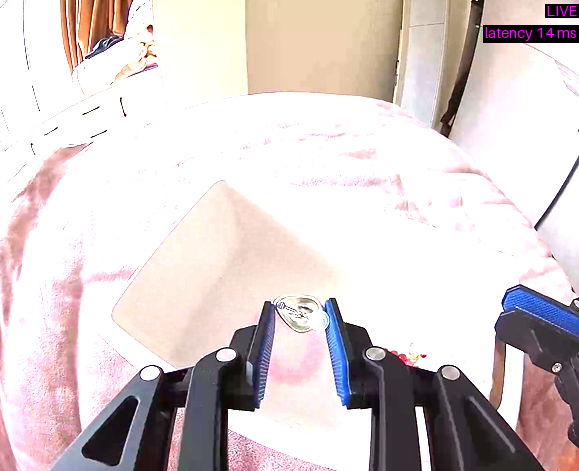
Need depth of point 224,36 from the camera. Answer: 0.762 m
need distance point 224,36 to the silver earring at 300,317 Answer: 1.111 m
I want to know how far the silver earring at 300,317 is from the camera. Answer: 0.112 m
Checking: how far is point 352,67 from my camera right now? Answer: 1.055 m
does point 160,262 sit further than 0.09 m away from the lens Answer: Yes
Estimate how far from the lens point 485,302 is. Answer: 0.180 m
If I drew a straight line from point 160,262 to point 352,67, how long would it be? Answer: 1.319 m
